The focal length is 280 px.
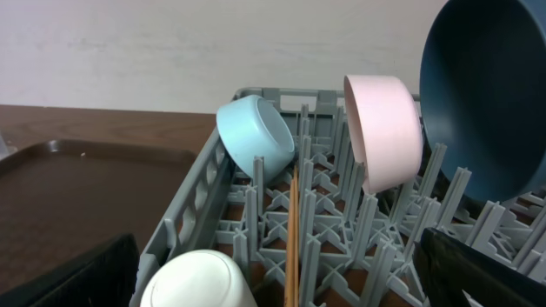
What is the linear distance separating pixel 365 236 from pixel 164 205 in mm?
249

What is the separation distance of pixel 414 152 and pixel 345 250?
12.5cm

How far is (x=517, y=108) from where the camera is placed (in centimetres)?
27.4

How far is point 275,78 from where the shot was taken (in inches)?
22.76

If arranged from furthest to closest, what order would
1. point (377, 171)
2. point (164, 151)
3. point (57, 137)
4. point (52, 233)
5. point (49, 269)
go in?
point (57, 137) → point (164, 151) → point (52, 233) → point (49, 269) → point (377, 171)

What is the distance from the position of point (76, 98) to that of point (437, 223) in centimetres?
73.7

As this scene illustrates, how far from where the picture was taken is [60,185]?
39.5 cm

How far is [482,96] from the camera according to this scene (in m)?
0.31

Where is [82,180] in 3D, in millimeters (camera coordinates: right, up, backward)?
(-278, -39, -406)

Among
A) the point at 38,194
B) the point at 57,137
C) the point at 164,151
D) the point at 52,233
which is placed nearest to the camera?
the point at 52,233

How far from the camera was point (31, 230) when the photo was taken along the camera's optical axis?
32.2 cm

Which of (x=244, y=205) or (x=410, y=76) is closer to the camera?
(x=244, y=205)

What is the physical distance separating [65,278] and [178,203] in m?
0.16

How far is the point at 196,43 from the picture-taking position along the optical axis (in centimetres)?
55.2

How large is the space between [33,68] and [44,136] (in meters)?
0.20

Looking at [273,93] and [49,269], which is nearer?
[49,269]

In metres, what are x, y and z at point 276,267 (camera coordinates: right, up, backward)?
(0.003, -0.106, -0.263)

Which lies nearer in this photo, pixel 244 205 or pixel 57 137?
pixel 244 205

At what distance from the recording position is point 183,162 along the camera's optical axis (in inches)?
17.88

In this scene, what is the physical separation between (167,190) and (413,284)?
31.5 cm

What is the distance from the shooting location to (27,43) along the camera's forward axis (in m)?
0.58

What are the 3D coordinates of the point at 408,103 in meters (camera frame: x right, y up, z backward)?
(0.111, 0.041, -0.230)

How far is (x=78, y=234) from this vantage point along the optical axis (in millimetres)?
319
